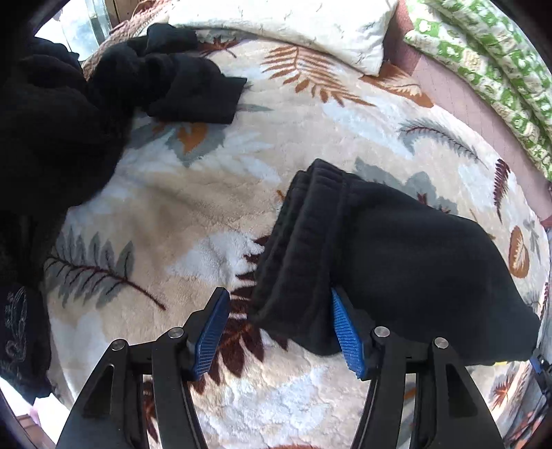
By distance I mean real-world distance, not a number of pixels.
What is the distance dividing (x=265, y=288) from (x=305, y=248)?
32 millimetres

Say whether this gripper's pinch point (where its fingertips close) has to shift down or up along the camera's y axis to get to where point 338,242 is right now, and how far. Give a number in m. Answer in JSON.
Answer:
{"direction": "up", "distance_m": 0.030}

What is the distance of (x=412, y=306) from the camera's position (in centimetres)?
13.0

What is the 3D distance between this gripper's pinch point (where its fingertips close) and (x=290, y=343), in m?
0.04

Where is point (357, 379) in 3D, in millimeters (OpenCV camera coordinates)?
(63, 115, 132)

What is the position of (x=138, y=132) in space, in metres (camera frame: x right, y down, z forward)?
(-0.149, -0.109, 0.171)

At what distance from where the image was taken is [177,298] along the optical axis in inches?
5.30

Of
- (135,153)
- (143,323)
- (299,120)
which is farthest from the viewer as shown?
(299,120)

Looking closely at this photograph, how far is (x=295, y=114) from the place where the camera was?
7.83 inches

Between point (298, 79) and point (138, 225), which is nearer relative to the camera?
point (138, 225)

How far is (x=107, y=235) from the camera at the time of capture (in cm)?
13.8

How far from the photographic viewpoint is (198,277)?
14.1cm

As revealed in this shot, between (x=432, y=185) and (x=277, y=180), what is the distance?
0.615ft

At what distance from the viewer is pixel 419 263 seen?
5.31 inches

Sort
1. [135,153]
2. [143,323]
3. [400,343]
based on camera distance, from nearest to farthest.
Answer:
[400,343], [143,323], [135,153]

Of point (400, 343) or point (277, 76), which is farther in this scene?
point (277, 76)

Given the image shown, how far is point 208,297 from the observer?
0.14 metres

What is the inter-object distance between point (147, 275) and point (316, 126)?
20.7cm

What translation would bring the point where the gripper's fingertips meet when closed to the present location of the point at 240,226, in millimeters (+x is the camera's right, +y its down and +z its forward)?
(-28, -41, 25)

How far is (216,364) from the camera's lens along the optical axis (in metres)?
0.12

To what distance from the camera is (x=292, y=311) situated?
0.366ft

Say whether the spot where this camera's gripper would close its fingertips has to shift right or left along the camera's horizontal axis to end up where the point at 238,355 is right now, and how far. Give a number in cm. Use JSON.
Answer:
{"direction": "left", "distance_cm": 2.8}

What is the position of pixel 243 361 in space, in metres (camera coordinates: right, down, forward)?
(-0.025, 0.088, 0.128)

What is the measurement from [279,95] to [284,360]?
25.8cm

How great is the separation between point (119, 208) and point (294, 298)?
0.530 ft

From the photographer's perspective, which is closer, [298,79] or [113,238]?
[113,238]

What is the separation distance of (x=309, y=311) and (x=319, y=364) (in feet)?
0.19
